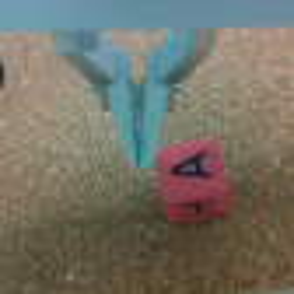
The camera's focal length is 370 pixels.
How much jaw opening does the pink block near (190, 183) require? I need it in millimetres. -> Maybe 31 millimetres.
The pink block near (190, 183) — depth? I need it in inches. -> That's 7.5 inches.
